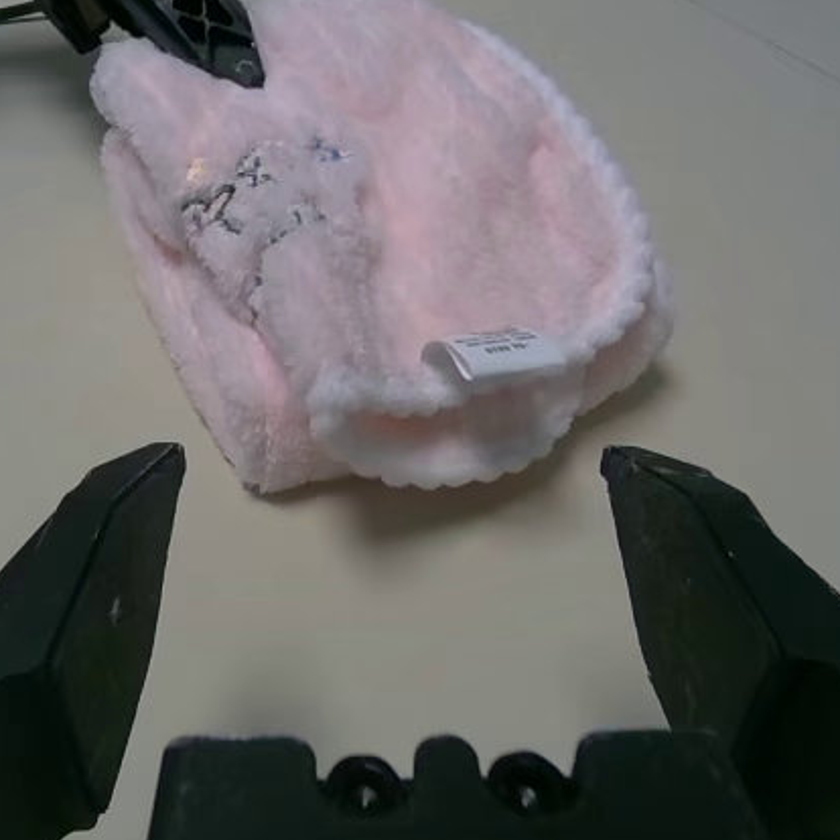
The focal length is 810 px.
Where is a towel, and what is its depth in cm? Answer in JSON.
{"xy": [400, 272], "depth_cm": 21.7}
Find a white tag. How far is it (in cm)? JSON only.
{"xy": [508, 354], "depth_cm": 19.6}
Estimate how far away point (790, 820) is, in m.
0.080
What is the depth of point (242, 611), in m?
0.184
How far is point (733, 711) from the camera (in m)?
0.084
